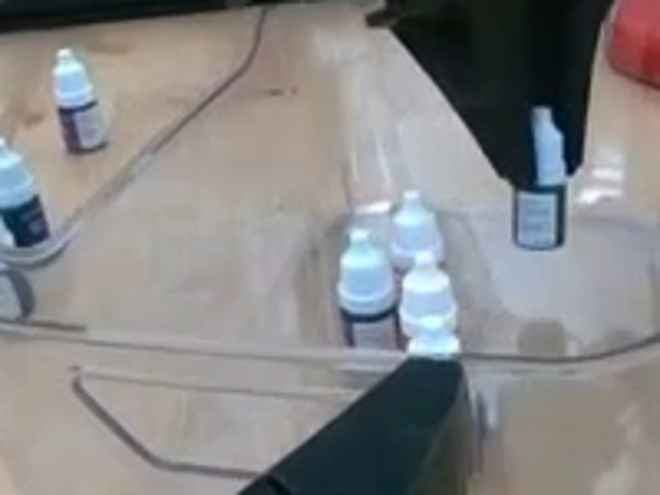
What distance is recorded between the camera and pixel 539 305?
1.263 feet

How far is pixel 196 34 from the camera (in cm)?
68.8

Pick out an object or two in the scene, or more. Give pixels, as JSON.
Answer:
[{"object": "see-through plastic tub", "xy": [575, 424]}]

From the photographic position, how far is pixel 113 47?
684mm

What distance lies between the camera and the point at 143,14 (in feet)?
2.390

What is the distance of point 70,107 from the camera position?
1.784 ft

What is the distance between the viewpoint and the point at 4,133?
579mm

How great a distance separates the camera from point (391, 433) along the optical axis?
0.082 m

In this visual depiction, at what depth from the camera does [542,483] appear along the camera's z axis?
198 mm
